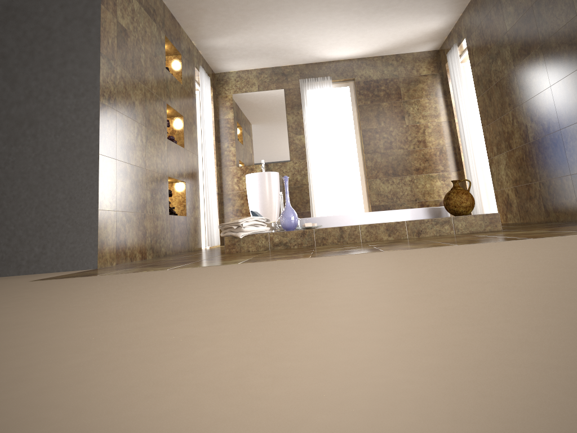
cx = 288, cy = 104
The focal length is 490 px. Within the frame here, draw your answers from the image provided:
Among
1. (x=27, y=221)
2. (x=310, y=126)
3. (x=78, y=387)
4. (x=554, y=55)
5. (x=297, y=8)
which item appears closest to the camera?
(x=78, y=387)

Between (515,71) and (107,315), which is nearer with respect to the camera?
(107,315)

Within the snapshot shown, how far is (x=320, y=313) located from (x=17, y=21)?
3458 mm

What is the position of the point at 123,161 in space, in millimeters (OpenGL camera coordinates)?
(-1206, -418, -3563)

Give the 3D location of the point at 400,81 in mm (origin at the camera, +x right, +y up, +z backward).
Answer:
(1634, 334, -7079)

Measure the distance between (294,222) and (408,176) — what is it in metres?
3.52

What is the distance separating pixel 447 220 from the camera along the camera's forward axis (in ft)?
11.5

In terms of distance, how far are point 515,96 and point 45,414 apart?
4839mm

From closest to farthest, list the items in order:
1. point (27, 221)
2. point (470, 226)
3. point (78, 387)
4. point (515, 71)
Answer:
point (78, 387), point (27, 221), point (470, 226), point (515, 71)

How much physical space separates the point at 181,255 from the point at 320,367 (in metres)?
3.82

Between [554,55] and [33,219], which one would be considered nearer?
[33,219]

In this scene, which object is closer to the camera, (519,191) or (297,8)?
(519,191)

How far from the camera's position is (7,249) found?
307 centimetres

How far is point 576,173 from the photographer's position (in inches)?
145

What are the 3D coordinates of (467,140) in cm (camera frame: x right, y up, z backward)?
(224, -44, -607)

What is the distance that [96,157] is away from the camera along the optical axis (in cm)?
317

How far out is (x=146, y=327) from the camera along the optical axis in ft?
2.58

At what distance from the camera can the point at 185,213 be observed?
16.6 ft

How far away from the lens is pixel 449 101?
6.88 meters

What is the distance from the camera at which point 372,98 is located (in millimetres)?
7048

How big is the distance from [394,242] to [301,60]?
4399mm

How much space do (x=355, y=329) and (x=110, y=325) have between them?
455 millimetres

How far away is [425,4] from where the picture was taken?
559 cm
